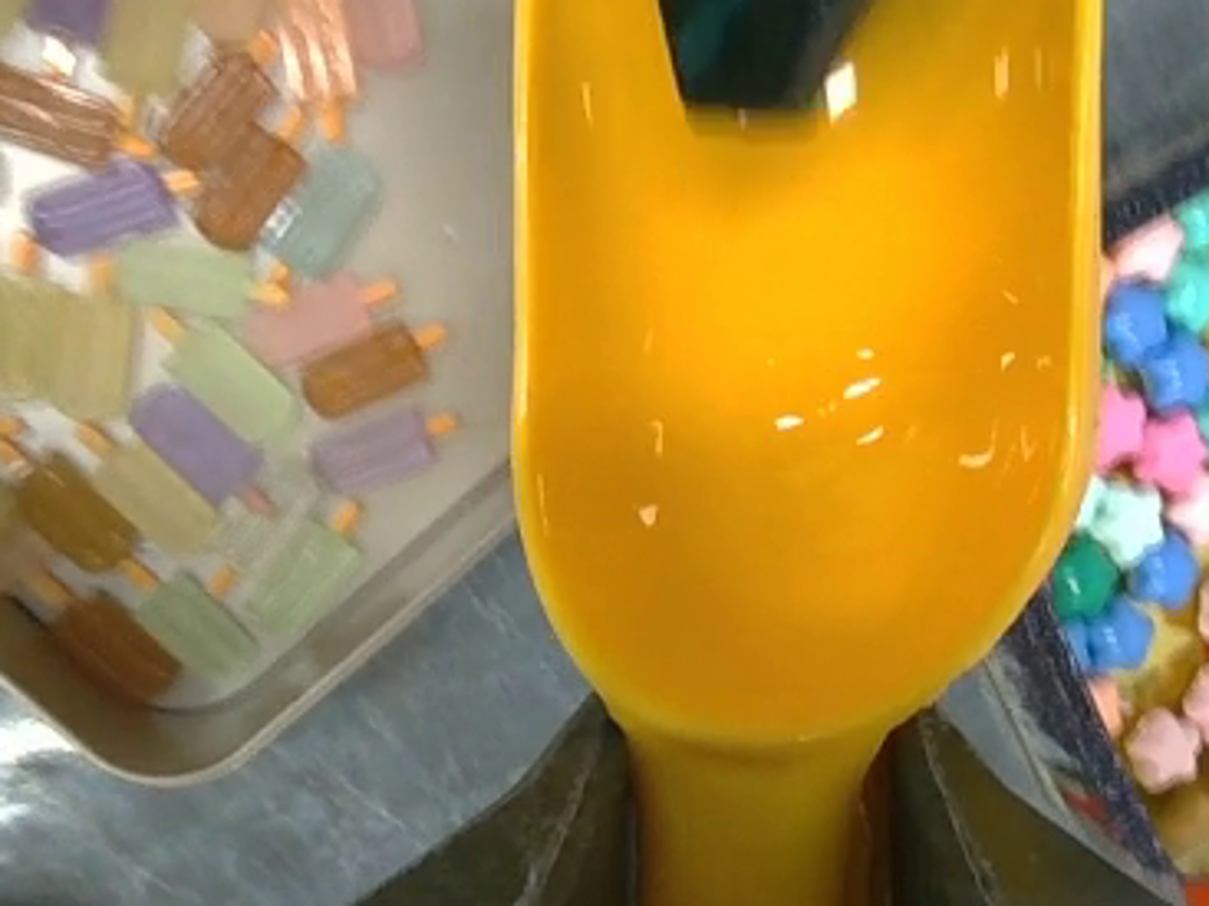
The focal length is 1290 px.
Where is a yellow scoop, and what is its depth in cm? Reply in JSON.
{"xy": [808, 334], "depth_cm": 13.8}
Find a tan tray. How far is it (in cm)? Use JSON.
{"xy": [436, 126], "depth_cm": 29.8}
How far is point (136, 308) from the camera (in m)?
0.278
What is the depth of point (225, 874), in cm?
30.6
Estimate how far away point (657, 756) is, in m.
0.123
